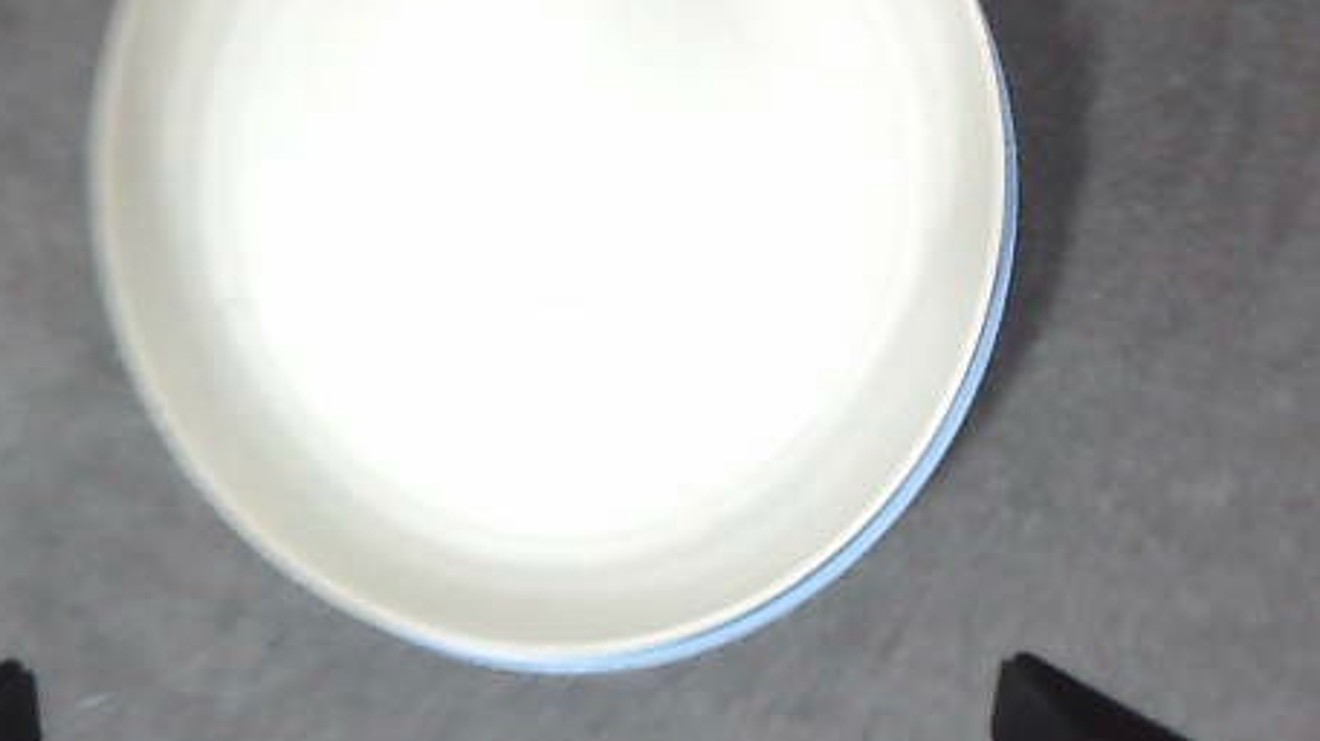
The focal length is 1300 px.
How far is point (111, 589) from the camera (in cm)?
37.6
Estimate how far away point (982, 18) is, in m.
0.257
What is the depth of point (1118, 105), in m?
0.269
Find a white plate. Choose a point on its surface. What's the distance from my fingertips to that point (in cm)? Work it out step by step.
Where the fingertips would meet: at (525, 700), depth: about 12.3 cm
White plate: at (554, 151), depth: about 30.9 cm
Forward = object depth - fingertip depth = 30.9 - 12.3 = 18.6 cm
Right of the fingertips: about 0.8 cm
Down from the fingertips: about -8.5 cm
Straight-line distance = sqrt(forward^2 + right^2 + down^2) = sqrt(18.6^2 + 0.8^2 + (-8.5)^2) = 20.5 cm
